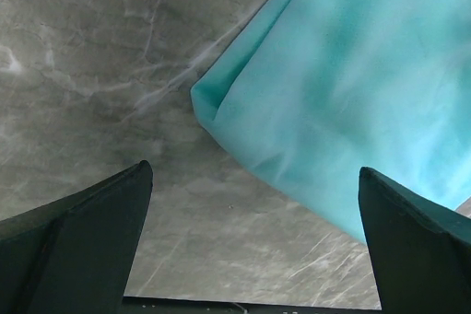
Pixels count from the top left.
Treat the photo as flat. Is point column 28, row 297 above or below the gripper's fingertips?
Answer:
below
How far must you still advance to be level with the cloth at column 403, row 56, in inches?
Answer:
2.4 in
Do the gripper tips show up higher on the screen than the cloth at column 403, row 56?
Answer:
no
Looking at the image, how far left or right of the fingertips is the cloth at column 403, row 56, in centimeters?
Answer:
right: 7.2 cm
